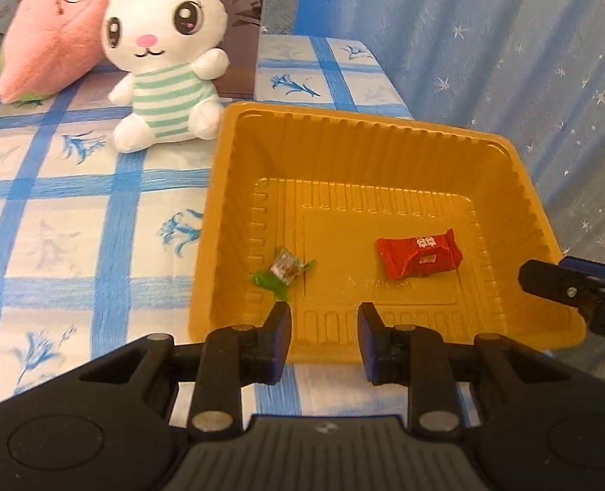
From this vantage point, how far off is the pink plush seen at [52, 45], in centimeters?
31.8 cm.
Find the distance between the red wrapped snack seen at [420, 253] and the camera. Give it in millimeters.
293 mm.
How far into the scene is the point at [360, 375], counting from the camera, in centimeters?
26.7 cm.
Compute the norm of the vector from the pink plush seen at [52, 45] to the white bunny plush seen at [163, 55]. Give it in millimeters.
168 mm.
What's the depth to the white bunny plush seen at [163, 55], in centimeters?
29.1 cm.
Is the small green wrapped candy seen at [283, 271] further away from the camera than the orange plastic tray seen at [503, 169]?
No.
